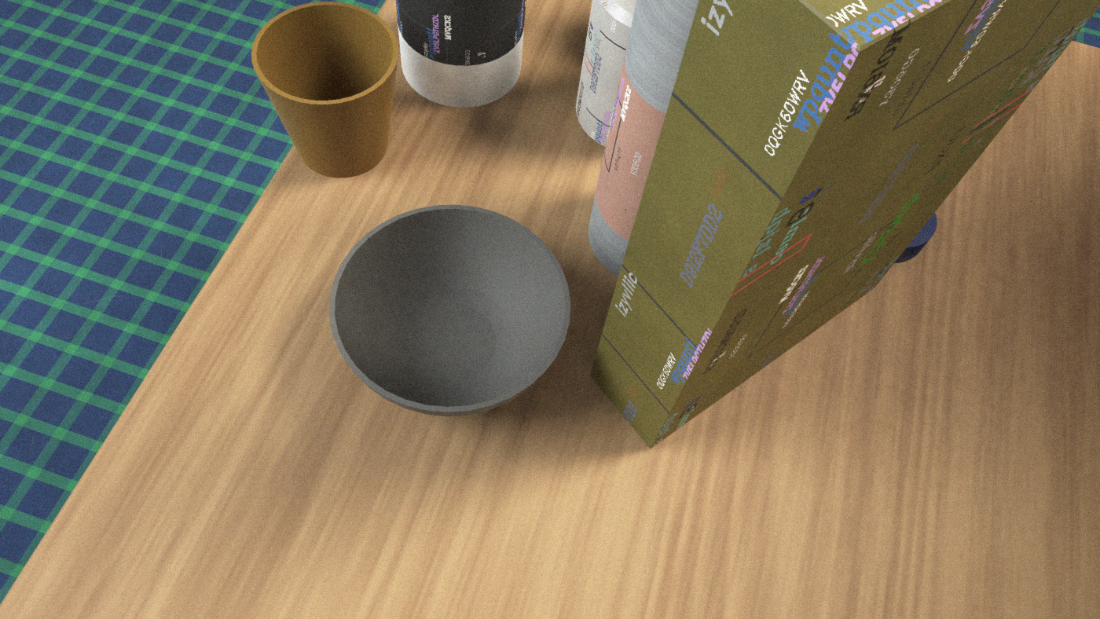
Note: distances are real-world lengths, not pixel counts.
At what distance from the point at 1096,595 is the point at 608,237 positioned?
0.338 m

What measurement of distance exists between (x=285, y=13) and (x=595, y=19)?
0.191 m

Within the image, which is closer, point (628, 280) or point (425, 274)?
point (628, 280)

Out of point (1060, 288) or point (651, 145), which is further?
point (1060, 288)

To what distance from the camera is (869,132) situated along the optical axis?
0.949ft

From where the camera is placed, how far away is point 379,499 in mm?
461

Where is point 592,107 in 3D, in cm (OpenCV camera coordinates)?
(2.9, -13.7, 57.3)

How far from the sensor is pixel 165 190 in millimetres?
1334

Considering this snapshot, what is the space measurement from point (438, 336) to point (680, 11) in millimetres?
235

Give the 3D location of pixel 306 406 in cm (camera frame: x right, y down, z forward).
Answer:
(-13.9, 5.5, 48.4)

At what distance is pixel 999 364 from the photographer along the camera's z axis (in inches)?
21.17

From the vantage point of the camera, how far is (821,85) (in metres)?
0.245

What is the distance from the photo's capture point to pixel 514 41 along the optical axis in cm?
58.0

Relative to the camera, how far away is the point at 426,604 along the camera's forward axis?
0.436 m

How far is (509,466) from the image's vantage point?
0.476 metres

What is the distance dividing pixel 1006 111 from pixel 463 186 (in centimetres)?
32.3

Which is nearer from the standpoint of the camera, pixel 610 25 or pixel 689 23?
pixel 689 23

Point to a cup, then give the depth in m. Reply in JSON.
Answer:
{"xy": [329, 70], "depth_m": 0.565}
